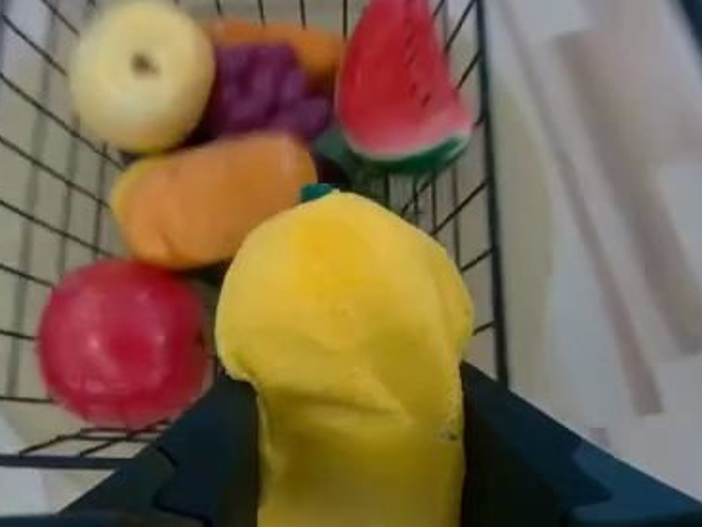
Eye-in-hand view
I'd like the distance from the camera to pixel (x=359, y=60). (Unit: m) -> 0.338 meters.
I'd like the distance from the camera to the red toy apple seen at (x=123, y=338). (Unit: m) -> 0.263 meters.
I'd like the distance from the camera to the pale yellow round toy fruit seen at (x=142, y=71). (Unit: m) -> 0.299 meters.
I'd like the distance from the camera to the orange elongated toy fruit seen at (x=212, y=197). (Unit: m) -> 0.269 meters.
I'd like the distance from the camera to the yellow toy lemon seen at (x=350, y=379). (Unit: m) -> 0.089 meters.
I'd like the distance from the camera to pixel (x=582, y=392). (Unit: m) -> 0.359 meters.
